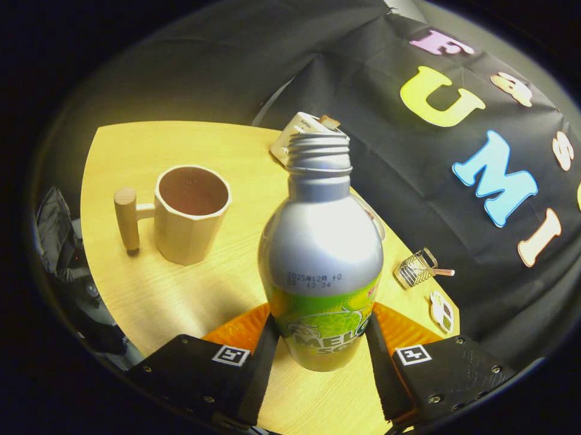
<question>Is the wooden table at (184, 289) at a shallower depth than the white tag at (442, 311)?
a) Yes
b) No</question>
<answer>a)</answer>
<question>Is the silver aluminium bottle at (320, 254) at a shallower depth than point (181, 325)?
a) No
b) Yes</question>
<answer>b)</answer>
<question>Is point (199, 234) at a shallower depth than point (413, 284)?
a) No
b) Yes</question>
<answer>b)</answer>
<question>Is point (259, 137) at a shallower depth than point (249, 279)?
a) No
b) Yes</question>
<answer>a)</answer>
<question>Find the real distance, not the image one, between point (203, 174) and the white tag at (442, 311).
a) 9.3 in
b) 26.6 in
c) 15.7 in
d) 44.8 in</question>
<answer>b)</answer>
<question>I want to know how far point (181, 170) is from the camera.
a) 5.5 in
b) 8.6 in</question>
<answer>b)</answer>
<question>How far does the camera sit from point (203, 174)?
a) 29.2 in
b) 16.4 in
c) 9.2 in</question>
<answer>c)</answer>
